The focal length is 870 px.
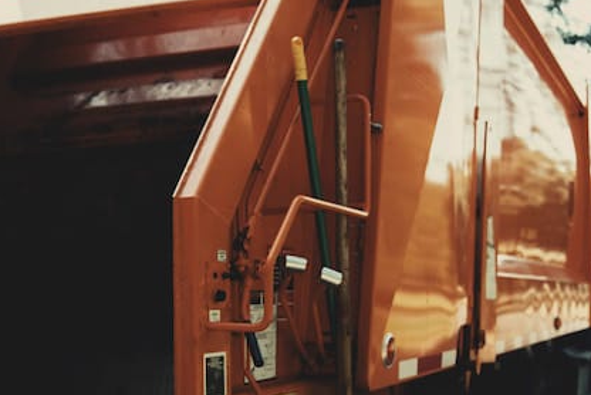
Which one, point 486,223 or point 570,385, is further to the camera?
point 570,385

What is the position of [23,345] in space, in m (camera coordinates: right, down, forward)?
(-0.93, 0.51, 3.03)

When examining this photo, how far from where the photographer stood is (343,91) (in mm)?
2679

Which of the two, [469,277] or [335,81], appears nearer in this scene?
[335,81]

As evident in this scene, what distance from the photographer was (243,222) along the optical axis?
2.36 m

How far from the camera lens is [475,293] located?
3.85 metres

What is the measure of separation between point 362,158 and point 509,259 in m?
2.07

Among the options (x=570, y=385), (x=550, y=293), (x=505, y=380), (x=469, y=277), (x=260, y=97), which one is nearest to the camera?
(x=260, y=97)

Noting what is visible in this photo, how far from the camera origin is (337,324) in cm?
268

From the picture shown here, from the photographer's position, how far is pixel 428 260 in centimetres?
325

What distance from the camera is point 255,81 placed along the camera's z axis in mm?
2392

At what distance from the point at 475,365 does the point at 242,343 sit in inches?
70.9

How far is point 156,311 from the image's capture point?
2.98 meters

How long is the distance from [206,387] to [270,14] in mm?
1054

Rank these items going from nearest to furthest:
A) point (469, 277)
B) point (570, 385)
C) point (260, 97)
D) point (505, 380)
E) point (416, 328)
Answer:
point (260, 97)
point (416, 328)
point (469, 277)
point (505, 380)
point (570, 385)

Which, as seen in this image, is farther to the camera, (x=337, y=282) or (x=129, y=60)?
(x=129, y=60)

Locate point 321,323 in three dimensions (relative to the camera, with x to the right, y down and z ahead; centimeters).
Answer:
(9, 41, 281)

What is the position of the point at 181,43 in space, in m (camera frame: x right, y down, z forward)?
(-0.44, -0.60, 3.53)

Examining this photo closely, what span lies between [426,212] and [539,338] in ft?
7.86

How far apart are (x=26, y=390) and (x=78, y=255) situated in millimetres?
578

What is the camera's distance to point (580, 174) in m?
7.25

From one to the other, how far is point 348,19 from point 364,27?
0.06m

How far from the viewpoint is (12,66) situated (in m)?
3.94
